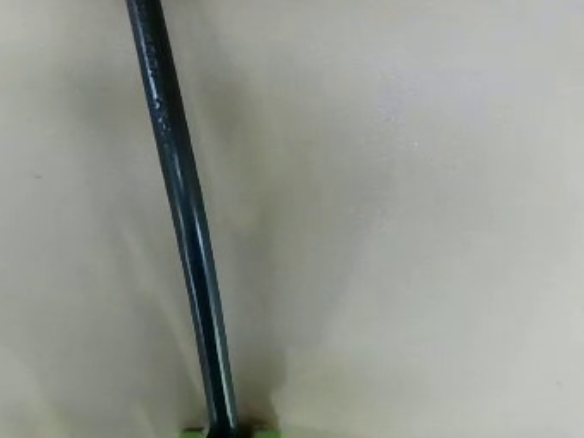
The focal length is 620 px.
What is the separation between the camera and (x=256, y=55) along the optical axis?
0.123m

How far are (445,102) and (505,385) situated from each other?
0.074 m

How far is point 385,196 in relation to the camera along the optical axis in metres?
0.134

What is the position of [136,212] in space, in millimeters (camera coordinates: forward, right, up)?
(129, -33, 2)

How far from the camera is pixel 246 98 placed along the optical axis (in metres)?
0.125

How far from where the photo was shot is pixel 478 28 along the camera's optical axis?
126 millimetres

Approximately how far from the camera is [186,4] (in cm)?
11.8

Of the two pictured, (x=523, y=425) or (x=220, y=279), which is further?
(x=523, y=425)

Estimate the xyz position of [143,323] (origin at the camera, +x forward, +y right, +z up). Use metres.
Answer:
(0.136, -0.033, -0.023)

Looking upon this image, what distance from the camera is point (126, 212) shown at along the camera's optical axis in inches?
5.07

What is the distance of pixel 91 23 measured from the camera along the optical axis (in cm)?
11.7

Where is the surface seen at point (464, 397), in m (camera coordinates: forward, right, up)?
(0.151, 0.045, -0.044)

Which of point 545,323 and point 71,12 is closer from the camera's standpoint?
point 71,12

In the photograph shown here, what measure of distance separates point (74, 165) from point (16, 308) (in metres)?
0.037

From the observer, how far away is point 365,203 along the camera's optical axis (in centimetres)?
13.4

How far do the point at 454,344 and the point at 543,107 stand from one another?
0.196 ft

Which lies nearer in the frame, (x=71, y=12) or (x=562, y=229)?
(x=71, y=12)

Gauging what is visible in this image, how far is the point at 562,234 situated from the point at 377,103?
0.056 m

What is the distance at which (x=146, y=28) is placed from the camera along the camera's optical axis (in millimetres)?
116

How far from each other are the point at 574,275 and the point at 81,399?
126 mm

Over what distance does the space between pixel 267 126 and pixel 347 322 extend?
1.90 inches
